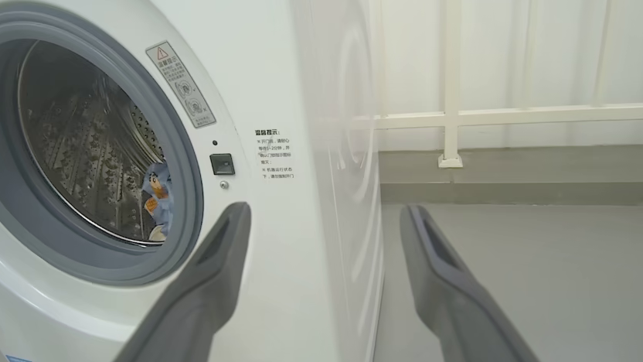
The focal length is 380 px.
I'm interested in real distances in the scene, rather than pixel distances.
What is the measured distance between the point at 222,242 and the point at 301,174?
235 mm

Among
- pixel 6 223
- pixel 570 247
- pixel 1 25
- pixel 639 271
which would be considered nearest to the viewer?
pixel 1 25

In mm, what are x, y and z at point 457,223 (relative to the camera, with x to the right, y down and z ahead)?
(376, 118, 1048)

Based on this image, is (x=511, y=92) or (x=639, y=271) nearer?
(x=639, y=271)

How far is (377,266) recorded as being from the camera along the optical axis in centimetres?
74.5

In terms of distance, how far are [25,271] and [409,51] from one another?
106.9 cm

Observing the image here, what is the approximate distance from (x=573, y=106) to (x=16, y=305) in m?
1.34

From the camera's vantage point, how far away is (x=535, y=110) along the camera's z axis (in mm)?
1106

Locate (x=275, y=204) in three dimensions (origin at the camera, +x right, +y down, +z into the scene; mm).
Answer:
(-41, 21, 342)

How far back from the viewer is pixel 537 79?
43.54 inches

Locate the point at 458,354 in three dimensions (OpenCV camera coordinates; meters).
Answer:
(0.026, 0.032, 0.070)

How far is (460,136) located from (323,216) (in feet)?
3.50

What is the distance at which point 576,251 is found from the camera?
87.7cm

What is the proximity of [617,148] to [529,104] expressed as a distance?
0.35 meters

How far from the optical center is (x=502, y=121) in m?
1.13

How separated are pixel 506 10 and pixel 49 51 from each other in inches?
42.91

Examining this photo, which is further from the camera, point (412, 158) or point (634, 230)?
point (412, 158)

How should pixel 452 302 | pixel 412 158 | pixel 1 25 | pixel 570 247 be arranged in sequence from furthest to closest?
pixel 412 158, pixel 570 247, pixel 1 25, pixel 452 302

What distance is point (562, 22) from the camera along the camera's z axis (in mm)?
1033

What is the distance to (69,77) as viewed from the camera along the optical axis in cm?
52.4

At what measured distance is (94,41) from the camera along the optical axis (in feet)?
1.10

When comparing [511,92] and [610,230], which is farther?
[511,92]

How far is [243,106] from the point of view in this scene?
30.9cm
